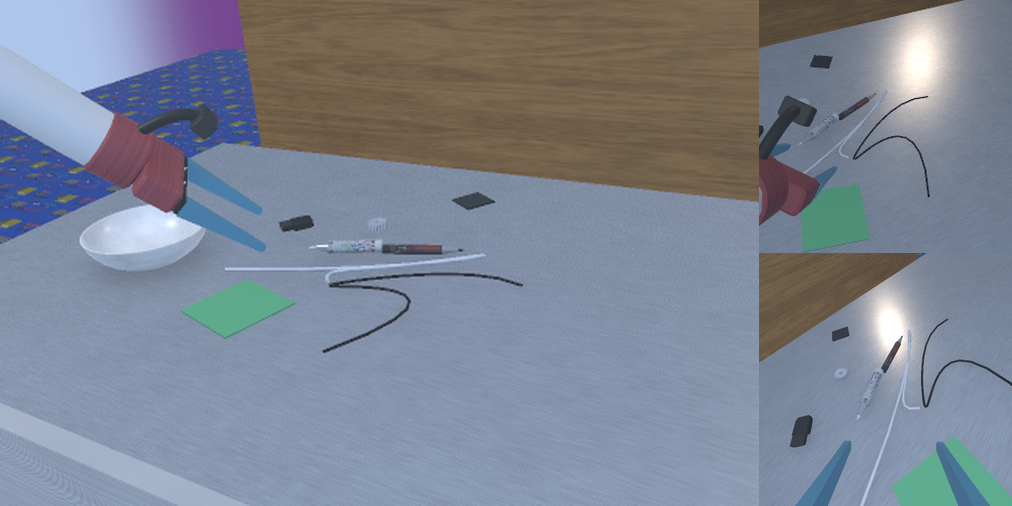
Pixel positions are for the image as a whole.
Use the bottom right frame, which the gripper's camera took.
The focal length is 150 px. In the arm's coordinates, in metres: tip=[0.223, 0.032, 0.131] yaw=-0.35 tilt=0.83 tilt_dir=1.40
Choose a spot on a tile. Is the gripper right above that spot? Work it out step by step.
Tile: at (937, 487)
Going straight down, the gripper lands at: (904, 459)
Gap right in the image ≈ 0.038 m
Gap up in the image ≈ -0.031 m
Image right, in the arm's axes = (cos(yaw), sin(yaw)) = (cos(-0.35), sin(-0.35)) = (0.939, -0.343)
Image up, in the arm's axes = (-sin(yaw), cos(yaw)) = (0.343, 0.939)
Move = gap right × image right + gap up × image up = 0.038 × (0.939, -0.343) + (-0.031) × (0.343, 0.939) = (0.025, -0.042) m
Target = tip + move = (0.223, 0.032) + (0.025, -0.042) = (0.248, -0.010) m
Distance to move = √(0.025² + (-0.042)²) = 0.049 m
Lined up (within 0.02 m)? 0.049 ≥ 0.02, so no
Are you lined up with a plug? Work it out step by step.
Plug: at (801, 431)
Going straight down, the gripper lands at: (904, 459)
Gap right in the image ≈ -0.164 m
Gap up in the image ≈ 0.041 m
Image right, in the arm's axes = (cos(yaw), sin(yaw)) = (cos(-0.35), sin(-0.35)) = (0.939, -0.343)
Image up, in the arm's axes = (-sin(yaw), cos(yaw)) = (0.343, 0.939)
Move = gap right × image right + gap up × image up = -0.164 × (0.939, -0.343) + 0.041 × (0.343, 0.939) = (-0.140, 0.095) m
Target = tip + move = (0.223, 0.032) + (-0.140, 0.095) = (0.083, 0.127) m
Distance to move = √((-0.140)² + 0.095²) = 0.169 m
Lined up (within 0.02 m)? 0.169 ≥ 0.02, so no
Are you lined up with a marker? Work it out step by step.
Marker: at (870, 391)
Going straight down, the gripper lands at: (904, 459)
Gap right in the image ≈ -0.054 m
Gap up in the image ≈ 0.104 m
Image right, in the arm's axes = (cos(yaw), sin(yaw)) = (cos(-0.35), sin(-0.35)) = (0.939, -0.343)
Image up, in the arm's axes = (-sin(yaw), cos(yaw)) = (0.343, 0.939)
Move = gap right × image right + gap up × image up = -0.054 × (0.939, -0.343) + 0.104 × (0.343, 0.939) = (-0.015, 0.116) m
Target = tip + move = (0.223, 0.032) + (-0.015, 0.116) = (0.208, 0.148) m
Distance to move = √((-0.015)² + 0.116²) = 0.117 m
Lined up (within 0.02 m)? 0.117 ≥ 0.02, so no
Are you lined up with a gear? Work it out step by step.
Gear: at (841, 374)
Going straight down, the gripper lands at: (904, 459)
Gap right in the image ≈ -0.122 m
Gap up in the image ≈ 0.158 m
Image right, in the arm's axes = (cos(yaw), sin(yaw)) = (cos(-0.35), sin(-0.35)) = (0.939, -0.343)
Image up, in the arm's axes = (-sin(yaw), cos(yaw)) = (0.343, 0.939)
Move = gap right × image right + gap up × image up = -0.122 × (0.939, -0.343) + 0.158 × (0.343, 0.939) = (-0.060, 0.190) m
Target = tip + move = (0.223, 0.032) + (-0.060, 0.190) = (0.163, 0.222) m
Distance to move = √((-0.060)² + 0.190²) = 0.199 m
Lined up (within 0.02 m)? 0.199 ≥ 0.02, so no
